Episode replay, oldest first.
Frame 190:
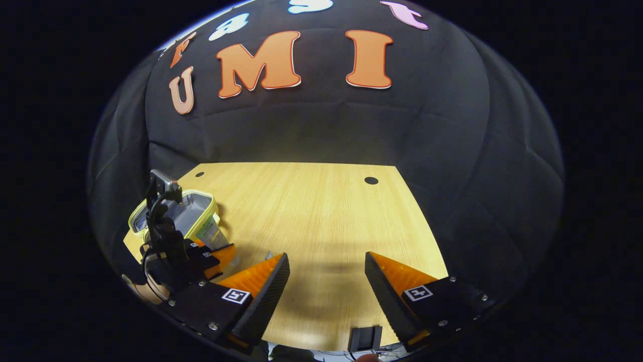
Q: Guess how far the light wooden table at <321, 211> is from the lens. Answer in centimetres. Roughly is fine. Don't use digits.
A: Forty-five centimetres
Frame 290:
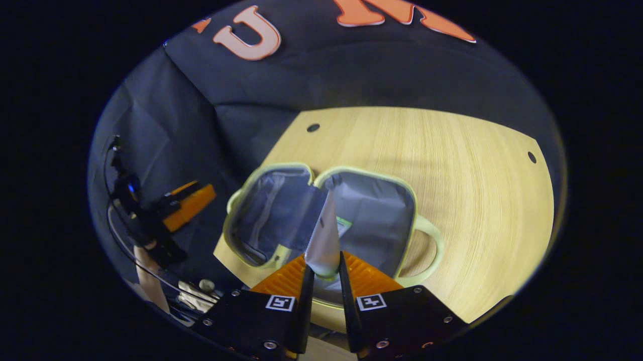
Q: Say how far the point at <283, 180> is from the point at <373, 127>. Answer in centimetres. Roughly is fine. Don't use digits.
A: Thirty-six centimetres
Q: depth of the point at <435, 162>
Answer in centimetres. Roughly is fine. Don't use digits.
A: Thirty-four centimetres
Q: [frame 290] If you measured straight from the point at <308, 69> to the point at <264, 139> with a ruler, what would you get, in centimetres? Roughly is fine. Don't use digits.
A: Fifty-five centimetres
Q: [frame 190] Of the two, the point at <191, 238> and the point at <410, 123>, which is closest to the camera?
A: The point at <191, 238>
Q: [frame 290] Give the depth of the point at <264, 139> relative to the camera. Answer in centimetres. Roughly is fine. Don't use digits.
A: Eighty-five centimetres
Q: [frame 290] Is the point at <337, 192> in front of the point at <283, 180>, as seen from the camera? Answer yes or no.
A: Yes
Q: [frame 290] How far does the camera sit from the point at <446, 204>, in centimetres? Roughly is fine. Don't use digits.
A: Twenty-eight centimetres
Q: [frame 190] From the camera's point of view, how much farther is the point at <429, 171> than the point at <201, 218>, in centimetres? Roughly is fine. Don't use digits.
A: Twenty-six centimetres
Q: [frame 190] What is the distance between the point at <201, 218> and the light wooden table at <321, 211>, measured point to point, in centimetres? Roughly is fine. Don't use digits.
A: Thirty-five centimetres
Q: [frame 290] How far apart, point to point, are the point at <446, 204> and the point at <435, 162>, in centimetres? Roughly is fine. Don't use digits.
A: Thirteen centimetres
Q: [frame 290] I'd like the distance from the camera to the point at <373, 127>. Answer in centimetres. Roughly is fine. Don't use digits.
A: Forty-nine centimetres
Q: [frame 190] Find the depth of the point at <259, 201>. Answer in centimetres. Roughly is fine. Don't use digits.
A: Fifty centimetres
